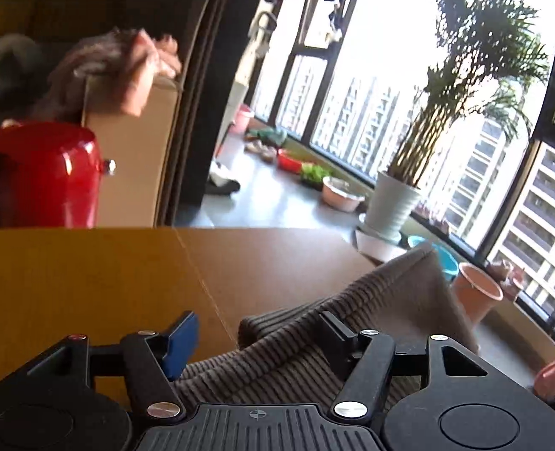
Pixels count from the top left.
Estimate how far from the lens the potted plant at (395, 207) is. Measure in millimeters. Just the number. 1844
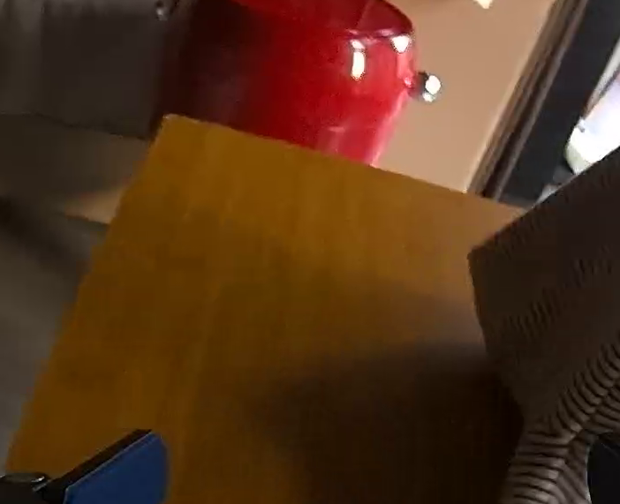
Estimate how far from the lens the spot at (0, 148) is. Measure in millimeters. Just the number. 928
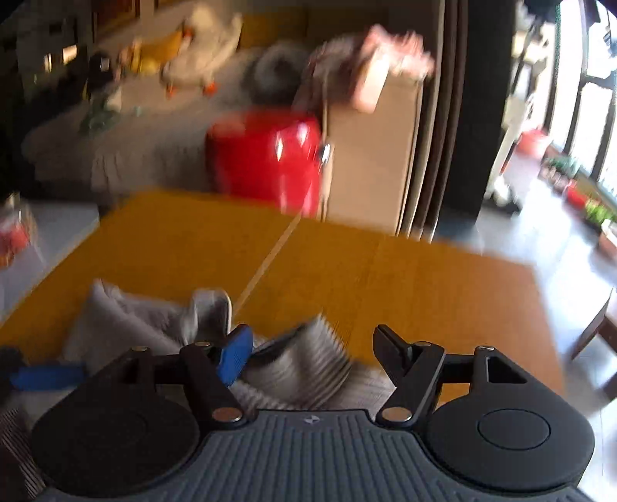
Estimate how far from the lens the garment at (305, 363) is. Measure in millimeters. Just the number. 142
